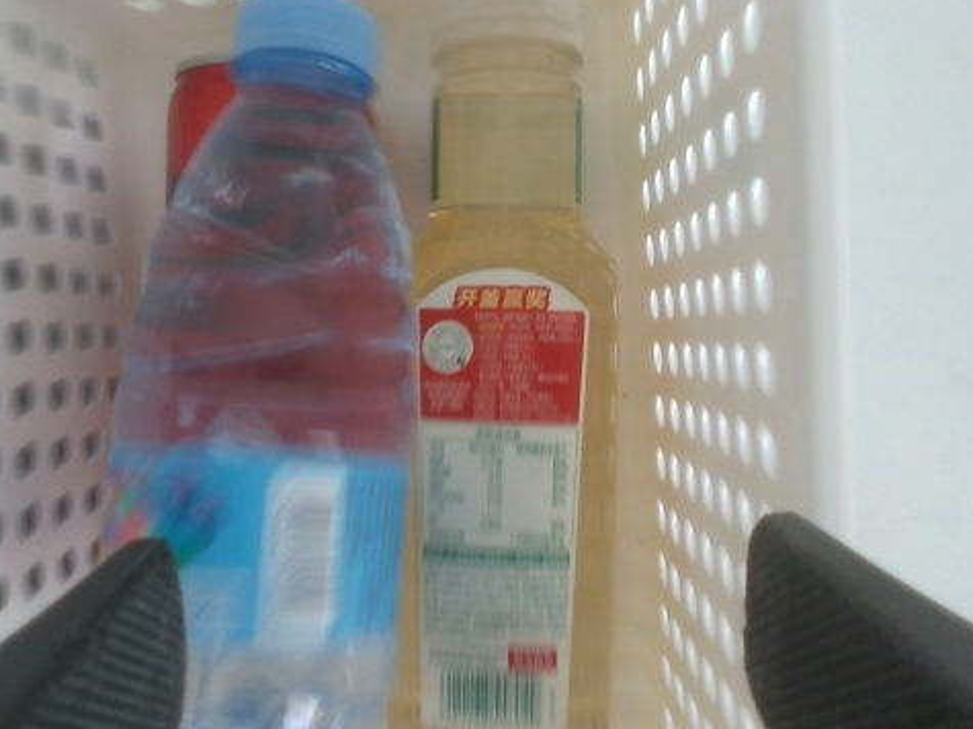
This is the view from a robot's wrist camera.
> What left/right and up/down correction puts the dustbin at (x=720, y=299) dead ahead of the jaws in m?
right: 0.061 m, then up: 0.003 m
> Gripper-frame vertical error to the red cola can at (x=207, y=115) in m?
up: 0.043 m
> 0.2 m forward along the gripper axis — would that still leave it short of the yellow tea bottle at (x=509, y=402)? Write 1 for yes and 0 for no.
0
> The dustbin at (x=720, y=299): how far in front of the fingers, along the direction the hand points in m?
0.108 m
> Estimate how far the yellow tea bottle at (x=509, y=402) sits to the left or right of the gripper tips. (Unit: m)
right: 0.012 m
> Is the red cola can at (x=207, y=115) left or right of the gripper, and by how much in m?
left: 0.060 m
